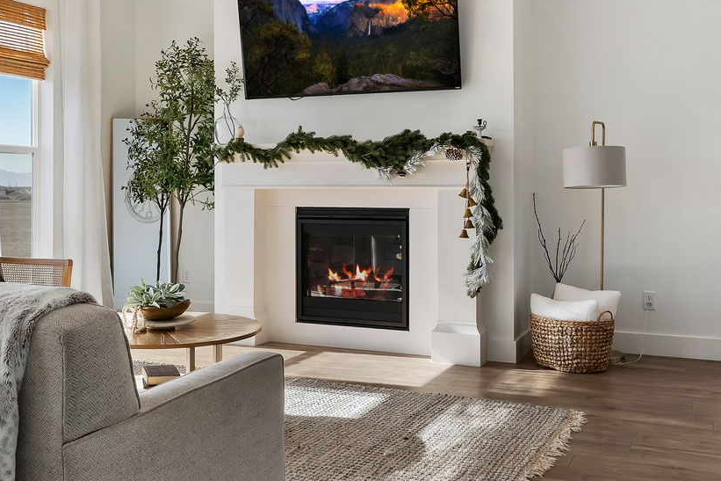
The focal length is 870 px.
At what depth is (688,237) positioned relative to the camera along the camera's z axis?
5.34 metres

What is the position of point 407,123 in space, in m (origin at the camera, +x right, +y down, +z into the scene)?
(0.28, -0.72, 5.34)

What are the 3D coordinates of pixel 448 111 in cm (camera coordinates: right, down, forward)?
(51, -78, 526)

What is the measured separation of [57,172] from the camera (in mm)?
6165

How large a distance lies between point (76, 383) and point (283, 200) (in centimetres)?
406

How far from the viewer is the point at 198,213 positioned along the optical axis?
262 inches

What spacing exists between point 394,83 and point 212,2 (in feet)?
6.67

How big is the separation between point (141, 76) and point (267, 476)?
16.8 ft

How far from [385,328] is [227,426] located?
3.35m

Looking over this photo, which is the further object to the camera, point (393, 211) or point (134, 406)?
point (393, 211)

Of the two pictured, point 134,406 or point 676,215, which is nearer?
point 134,406

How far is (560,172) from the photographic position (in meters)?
5.52

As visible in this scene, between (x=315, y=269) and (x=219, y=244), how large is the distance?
660mm

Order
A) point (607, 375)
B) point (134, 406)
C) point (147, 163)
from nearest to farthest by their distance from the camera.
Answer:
point (134, 406) < point (607, 375) < point (147, 163)

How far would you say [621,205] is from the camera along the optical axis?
5459 mm

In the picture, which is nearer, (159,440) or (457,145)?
(159,440)

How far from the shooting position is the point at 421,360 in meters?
5.28

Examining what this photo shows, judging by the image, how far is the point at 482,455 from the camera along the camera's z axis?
345 centimetres

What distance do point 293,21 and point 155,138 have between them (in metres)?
1.49

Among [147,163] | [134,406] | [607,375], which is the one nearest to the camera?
[134,406]

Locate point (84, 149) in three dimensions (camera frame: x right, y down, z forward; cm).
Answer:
(-202, -66, 622)

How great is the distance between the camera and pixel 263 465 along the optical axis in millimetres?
2331

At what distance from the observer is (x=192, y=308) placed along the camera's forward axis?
22.8 feet
